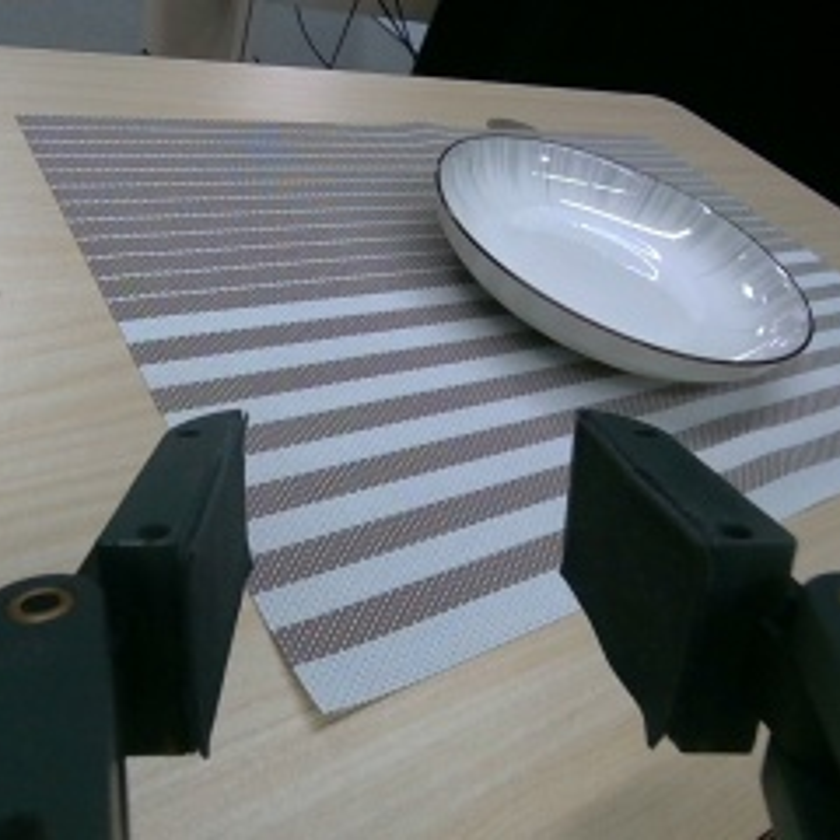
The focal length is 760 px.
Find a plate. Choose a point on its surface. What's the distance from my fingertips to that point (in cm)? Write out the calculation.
Where the fingertips would meet: pixel (414, 470), depth ~ 11.4 cm
Plate: pixel (603, 253), depth ~ 39.3 cm
Ahead = object depth - fingertip depth = 39.3 - 11.4 = 27.9 cm
Right of the fingertips ~ 12.2 cm
Down from the fingertips ~ -9.4 cm
Total distance = sqrt(ahead**2 + right**2 + down**2) = sqrt(27.9**2 + 12.2**2 + (-9.4)**2) = 31.9 cm
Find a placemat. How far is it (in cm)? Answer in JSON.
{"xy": [306, 316], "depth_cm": 29.1}
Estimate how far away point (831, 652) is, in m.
0.060
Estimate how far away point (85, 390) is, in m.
0.235
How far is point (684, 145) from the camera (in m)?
0.587
